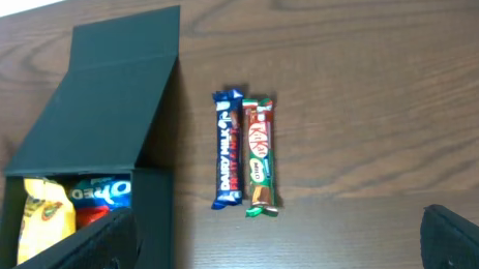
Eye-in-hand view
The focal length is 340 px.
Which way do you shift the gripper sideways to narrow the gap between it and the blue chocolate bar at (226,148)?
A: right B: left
B

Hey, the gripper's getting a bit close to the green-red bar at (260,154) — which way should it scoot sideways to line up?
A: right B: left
B

